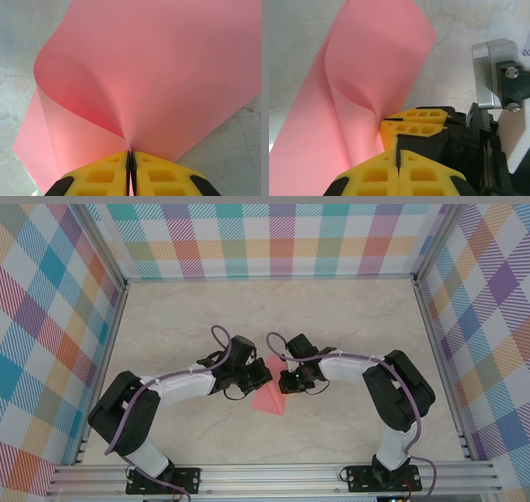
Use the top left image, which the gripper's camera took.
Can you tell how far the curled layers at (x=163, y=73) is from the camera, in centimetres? The curled layers at (x=163, y=73) sits about 7.6 centimetres away.
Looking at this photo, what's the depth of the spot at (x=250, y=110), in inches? Maybe 2.5 inches.
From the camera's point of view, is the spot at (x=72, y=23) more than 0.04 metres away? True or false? True.
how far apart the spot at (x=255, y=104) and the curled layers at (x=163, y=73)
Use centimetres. About 3.9 centimetres.
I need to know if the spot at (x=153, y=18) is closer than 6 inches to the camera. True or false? True.
